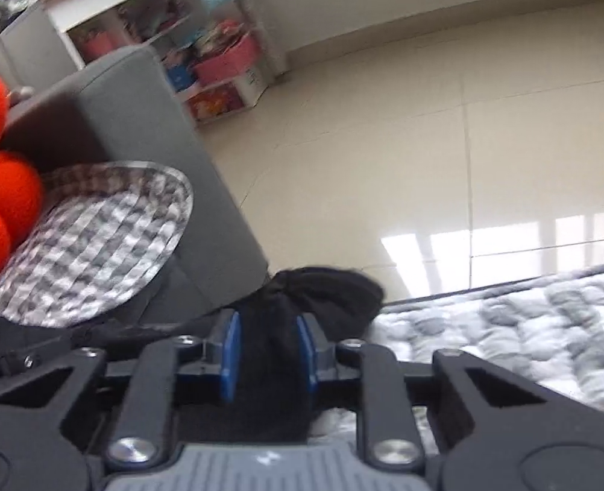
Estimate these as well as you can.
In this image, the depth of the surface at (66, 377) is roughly 8 centimetres.
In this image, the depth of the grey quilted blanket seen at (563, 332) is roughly 16 centimetres.
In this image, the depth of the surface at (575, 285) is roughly 17 centimetres.
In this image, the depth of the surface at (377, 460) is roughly 6 centimetres.
